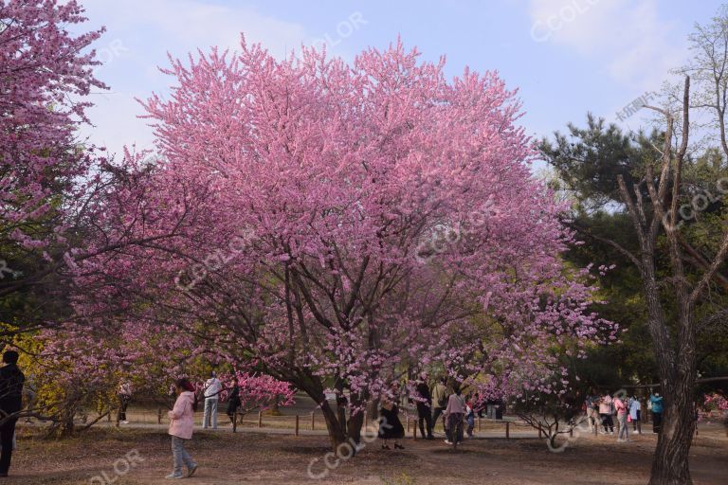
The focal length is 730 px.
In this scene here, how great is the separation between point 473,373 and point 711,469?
6.52m

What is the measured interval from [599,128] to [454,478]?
13369 mm

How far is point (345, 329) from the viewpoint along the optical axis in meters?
14.5

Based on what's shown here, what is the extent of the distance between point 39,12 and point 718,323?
1300 centimetres

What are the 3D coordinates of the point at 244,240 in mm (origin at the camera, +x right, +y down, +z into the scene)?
(-2231, -44, 13609)

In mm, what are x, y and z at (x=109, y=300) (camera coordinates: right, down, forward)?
(-3571, 818, 10266)

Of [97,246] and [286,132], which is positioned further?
[286,132]

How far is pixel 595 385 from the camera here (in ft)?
52.2

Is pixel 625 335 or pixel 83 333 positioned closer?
pixel 83 333

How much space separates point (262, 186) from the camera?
1345 cm

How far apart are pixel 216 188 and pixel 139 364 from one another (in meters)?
4.65

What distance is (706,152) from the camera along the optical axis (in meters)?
21.1

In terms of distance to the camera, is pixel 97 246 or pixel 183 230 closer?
pixel 97 246

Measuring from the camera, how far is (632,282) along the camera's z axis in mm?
20359

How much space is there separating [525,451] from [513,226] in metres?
7.94

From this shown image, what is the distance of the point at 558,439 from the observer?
24391 millimetres

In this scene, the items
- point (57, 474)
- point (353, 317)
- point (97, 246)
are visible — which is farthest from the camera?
point (353, 317)

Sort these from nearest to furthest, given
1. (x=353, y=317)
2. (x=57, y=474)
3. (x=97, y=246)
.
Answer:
1. (x=97, y=246)
2. (x=57, y=474)
3. (x=353, y=317)

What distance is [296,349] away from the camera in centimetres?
1478

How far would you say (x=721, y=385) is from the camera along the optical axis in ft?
52.9

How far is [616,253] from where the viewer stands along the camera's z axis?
1983 cm

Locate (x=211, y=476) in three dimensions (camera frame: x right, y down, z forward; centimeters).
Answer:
(-257, 395, 1238)

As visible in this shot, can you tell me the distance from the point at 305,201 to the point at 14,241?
4753mm
